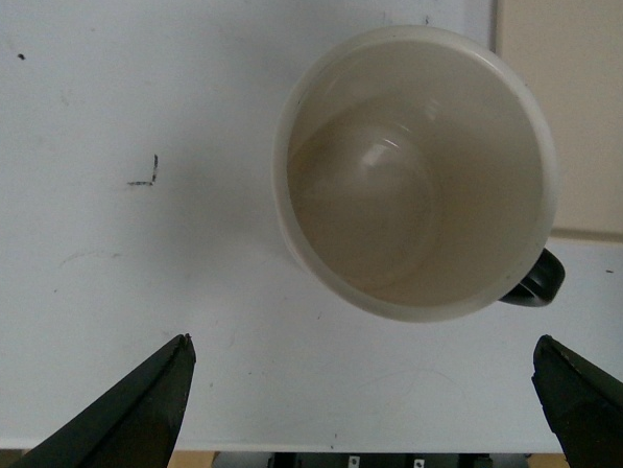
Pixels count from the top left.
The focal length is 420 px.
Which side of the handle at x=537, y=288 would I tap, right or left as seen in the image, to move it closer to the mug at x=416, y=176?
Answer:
right
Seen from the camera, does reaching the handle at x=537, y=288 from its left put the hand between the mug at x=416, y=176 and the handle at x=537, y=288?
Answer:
yes
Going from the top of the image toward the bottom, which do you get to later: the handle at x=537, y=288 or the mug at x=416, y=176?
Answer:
the handle
